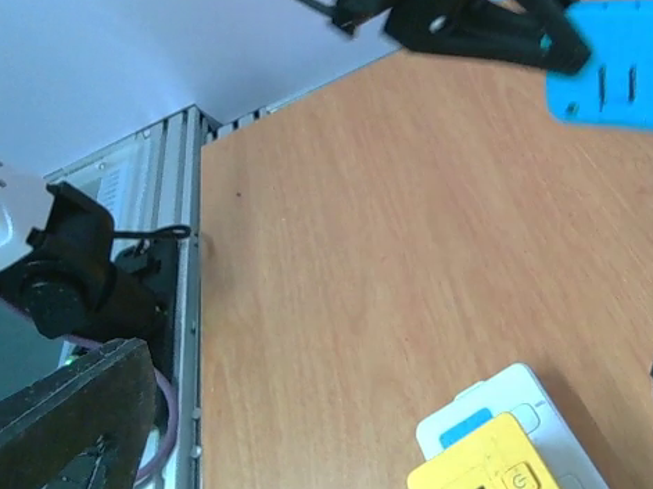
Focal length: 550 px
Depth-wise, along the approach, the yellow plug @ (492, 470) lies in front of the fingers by 8.8 cm.
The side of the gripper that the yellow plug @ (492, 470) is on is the right.
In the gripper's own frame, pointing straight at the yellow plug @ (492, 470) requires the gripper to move down.
